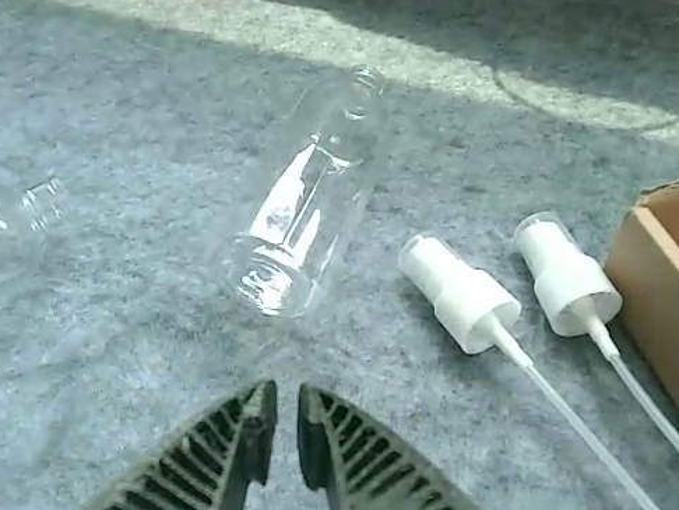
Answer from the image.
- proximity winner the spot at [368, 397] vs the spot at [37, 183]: spot at [368, 397]
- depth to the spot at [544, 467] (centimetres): 18
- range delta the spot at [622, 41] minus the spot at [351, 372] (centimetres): 10
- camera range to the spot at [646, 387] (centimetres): 20
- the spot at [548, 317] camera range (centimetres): 20
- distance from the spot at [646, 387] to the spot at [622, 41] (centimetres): 19
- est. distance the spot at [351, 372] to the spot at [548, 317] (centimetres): 7
